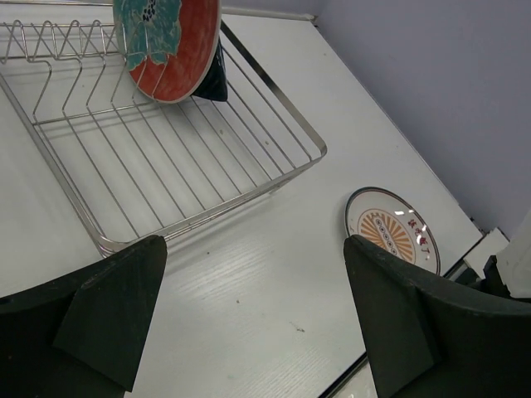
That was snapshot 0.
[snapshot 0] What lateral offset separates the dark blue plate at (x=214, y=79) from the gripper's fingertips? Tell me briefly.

Just about 6.6 centimeters left.

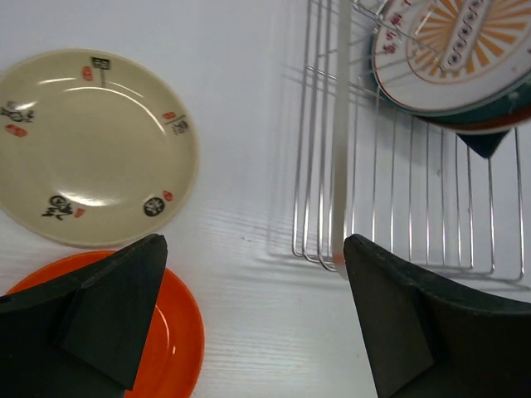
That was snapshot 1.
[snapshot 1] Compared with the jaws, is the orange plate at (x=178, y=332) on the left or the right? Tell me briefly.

Should be left.

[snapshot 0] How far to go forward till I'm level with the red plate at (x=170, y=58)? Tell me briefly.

Roughly 33.1 centimeters.

